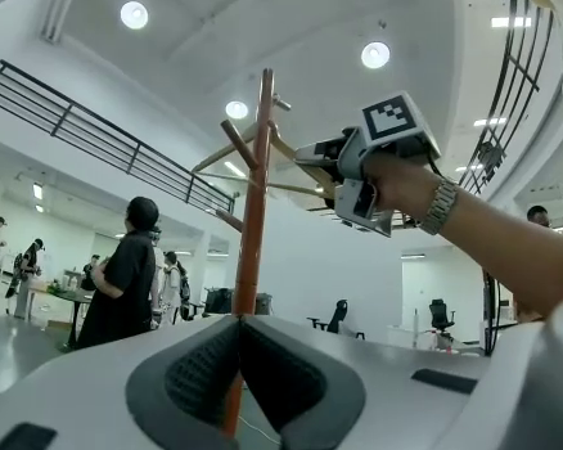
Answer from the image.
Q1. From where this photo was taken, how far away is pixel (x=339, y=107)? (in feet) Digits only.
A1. 19

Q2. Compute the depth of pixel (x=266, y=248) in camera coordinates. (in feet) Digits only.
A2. 16

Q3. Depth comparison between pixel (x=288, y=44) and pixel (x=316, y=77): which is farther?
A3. pixel (x=316, y=77)

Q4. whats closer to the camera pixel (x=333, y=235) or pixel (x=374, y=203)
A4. pixel (x=374, y=203)

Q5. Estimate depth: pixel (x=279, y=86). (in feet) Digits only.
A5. 16

